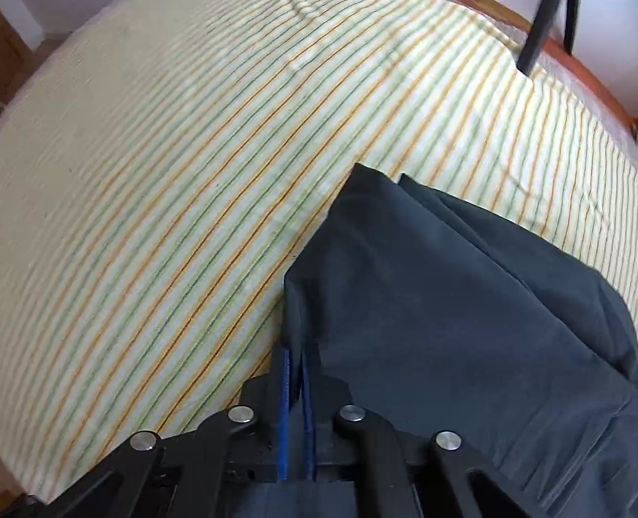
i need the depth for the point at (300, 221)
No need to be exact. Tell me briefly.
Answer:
Estimated at 15 centimetres.
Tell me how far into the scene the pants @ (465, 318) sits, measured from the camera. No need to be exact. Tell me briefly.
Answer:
It's 13 centimetres away.
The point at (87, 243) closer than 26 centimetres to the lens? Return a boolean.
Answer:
True
